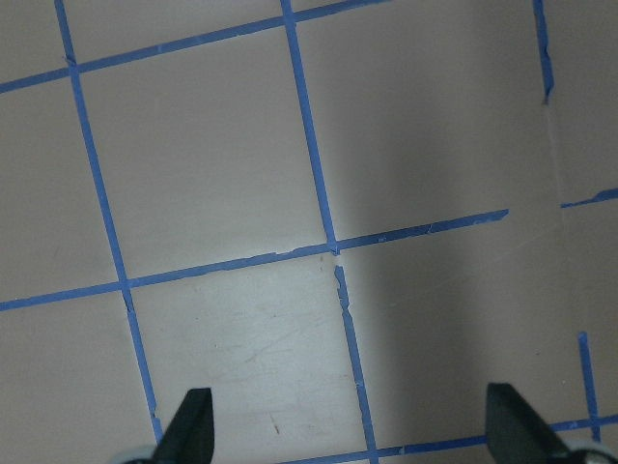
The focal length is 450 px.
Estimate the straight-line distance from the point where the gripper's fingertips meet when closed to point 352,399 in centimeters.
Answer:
36.2

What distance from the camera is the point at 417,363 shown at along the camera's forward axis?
48.8 centimetres

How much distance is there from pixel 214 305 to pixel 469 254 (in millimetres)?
281

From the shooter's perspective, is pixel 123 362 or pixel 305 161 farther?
pixel 123 362

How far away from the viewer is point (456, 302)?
477 millimetres

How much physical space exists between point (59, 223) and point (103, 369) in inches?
6.85

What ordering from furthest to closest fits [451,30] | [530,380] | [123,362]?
[123,362]
[530,380]
[451,30]

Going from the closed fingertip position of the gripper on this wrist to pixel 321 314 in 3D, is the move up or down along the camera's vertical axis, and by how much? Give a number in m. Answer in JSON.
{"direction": "down", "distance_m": 0.031}

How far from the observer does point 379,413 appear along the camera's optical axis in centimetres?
49.7

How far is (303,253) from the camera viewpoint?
48.4 centimetres

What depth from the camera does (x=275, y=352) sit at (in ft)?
1.64

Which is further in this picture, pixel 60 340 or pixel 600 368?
pixel 60 340

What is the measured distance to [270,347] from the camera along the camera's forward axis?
49.8 centimetres

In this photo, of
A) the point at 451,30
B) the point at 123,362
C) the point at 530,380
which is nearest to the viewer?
the point at 451,30

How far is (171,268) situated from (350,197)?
212 mm

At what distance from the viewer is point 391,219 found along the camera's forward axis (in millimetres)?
473

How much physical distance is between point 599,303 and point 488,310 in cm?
11.4

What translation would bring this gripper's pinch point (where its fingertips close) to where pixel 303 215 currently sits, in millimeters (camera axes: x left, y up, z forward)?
(21, 78, 319)

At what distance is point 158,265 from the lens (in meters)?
0.50

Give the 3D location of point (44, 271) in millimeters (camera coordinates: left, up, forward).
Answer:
(303, -42, 508)

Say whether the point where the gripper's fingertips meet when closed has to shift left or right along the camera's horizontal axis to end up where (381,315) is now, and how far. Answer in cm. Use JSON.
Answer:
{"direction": "right", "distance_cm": 6.4}

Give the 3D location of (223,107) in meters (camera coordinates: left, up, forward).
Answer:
(0.093, 0.133, 0.473)

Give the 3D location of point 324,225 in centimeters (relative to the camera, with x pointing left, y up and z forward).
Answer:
(-1.4, 0.9, 47.9)

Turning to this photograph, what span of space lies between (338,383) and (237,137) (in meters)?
0.29

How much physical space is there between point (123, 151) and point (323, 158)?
0.717 ft

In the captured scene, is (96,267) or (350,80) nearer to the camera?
(350,80)

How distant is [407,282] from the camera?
479 mm
